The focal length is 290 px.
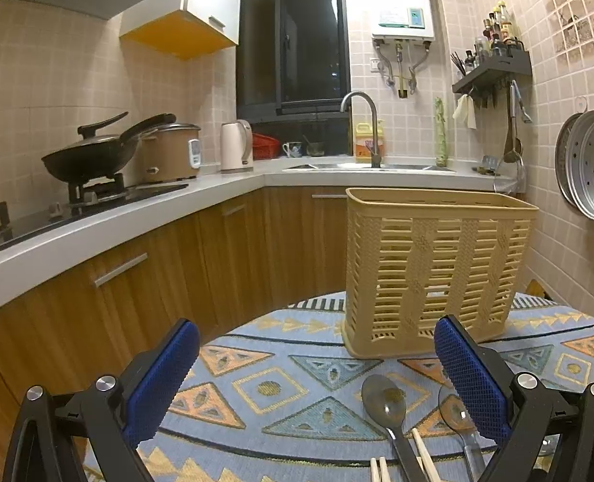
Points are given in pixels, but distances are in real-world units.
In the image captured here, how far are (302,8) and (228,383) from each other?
6.512 ft

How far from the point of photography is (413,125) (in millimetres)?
1447

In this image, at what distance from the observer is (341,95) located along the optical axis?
60.72 inches

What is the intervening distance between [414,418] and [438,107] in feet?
5.315

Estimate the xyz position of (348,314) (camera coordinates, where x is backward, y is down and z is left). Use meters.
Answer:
(-0.274, 0.071, -0.049)

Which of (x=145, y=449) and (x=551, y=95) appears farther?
(x=551, y=95)

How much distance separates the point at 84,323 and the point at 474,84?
147.9cm

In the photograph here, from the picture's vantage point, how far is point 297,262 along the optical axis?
1.215 m

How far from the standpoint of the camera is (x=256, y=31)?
155.0cm

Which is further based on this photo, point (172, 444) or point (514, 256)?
point (514, 256)

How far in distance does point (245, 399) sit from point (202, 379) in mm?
47

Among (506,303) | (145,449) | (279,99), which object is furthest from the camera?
(279,99)

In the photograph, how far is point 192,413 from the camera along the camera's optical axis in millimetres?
193

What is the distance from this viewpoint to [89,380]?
36.4 cm

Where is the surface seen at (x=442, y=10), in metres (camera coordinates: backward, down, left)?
(-1.066, -1.252, -0.757)

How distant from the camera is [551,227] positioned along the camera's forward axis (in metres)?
0.694

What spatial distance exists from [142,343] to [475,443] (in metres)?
0.585

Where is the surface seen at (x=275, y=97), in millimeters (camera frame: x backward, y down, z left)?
(-1653, -879, 144)

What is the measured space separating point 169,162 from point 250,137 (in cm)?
41.3

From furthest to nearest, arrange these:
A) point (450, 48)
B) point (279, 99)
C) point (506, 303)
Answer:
point (279, 99) → point (450, 48) → point (506, 303)

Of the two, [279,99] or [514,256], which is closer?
[514,256]

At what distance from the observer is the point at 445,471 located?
0.130 meters

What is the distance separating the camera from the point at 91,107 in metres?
0.850
